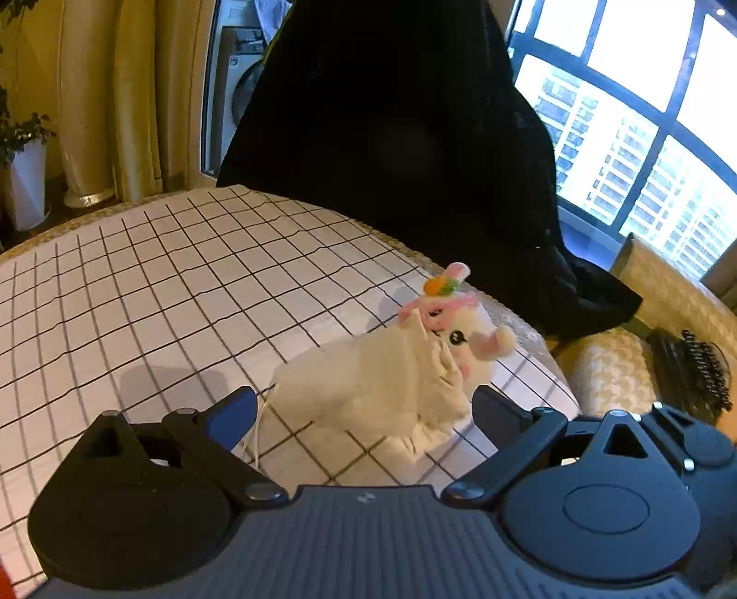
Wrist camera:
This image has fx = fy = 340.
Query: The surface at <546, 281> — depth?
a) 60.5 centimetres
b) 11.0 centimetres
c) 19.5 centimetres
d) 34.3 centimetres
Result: a
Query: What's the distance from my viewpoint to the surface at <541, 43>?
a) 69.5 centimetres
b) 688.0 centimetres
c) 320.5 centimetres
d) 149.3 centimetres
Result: d
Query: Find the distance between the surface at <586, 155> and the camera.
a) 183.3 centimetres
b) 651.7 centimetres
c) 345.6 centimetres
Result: a
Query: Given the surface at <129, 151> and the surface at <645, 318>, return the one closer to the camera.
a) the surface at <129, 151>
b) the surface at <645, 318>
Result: b
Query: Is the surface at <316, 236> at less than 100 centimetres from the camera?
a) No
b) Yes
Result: b
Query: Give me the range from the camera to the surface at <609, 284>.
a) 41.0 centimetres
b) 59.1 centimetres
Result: b
